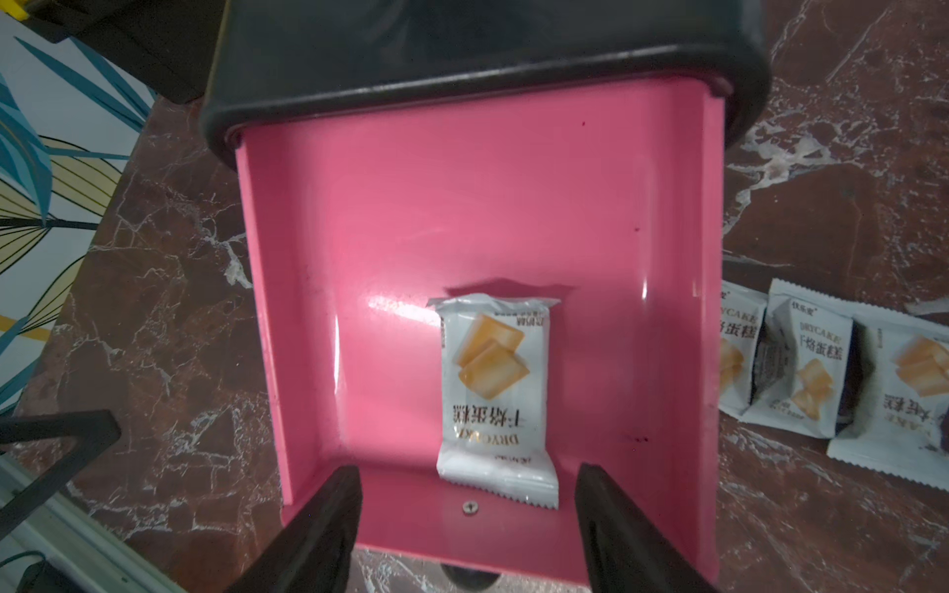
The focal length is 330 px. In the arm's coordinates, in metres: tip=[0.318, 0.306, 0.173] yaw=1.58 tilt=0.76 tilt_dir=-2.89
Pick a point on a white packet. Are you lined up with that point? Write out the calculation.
White packet: pixel (495, 396)
Going straight down, the gripper lands at: (493, 453)
Gap right in the image ~ 0.003 m
Gap up in the image ~ 0.022 m
Image right, in the arm's axes = (cos(yaw), sin(yaw)) = (cos(1.58), sin(1.58)) = (-0.009, 1.000)
Image up, in the arm's axes = (-sin(yaw), cos(yaw)) = (-1.000, -0.009)
Move = gap right * image right + gap up * image up = 0.003 * (-0.009, 1.000) + 0.022 * (-1.000, -0.009) = (-0.022, 0.003) m
Target = tip + move = (0.318, 0.306) + (-0.022, 0.003) = (0.296, 0.309) m
Length of the move = sqrt((-0.022)**2 + 0.003**2) = 0.022 m
Lined up (within 0.02 m)? 0.022 >= 0.02, so no
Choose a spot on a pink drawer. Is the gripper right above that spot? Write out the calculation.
Pink drawer: pixel (411, 206)
Going straight down, the gripper lands at: (493, 453)
Gap right in the image ~ -0.032 m
Gap up in the image ~ 0.099 m
Image right, in the arm's axes = (cos(yaw), sin(yaw)) = (cos(1.58), sin(1.58)) = (-0.009, 1.000)
Image up, in the arm's axes = (-sin(yaw), cos(yaw)) = (-1.000, -0.009)
Move = gap right * image right + gap up * image up = -0.032 * (-0.009, 1.000) + 0.099 * (-1.000, -0.009) = (-0.099, -0.033) m
Target = tip + move = (0.318, 0.306) + (-0.099, -0.033) = (0.219, 0.273) m
Length of the move = sqrt((-0.099)**2 + (-0.033)**2) = 0.104 m
Lined up (within 0.02 m)? 0.104 >= 0.02, so no
